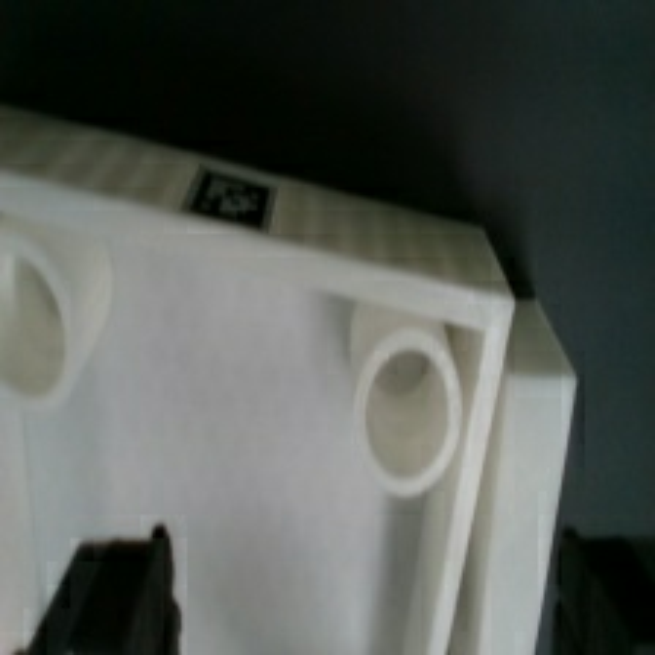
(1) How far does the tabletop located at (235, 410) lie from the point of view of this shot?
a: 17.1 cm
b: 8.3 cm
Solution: a: 17.1 cm
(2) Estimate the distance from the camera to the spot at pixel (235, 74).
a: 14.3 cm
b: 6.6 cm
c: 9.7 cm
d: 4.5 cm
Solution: a: 14.3 cm
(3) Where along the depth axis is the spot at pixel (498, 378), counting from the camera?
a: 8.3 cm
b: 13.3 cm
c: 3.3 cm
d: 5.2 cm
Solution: b: 13.3 cm
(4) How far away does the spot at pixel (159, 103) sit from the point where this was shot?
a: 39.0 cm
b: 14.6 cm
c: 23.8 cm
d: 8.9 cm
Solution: b: 14.6 cm
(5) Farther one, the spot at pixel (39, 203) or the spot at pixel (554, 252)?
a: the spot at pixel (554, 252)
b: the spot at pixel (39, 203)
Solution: a: the spot at pixel (554, 252)
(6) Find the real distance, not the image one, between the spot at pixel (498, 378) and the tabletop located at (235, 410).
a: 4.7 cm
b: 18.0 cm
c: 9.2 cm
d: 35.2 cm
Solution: c: 9.2 cm
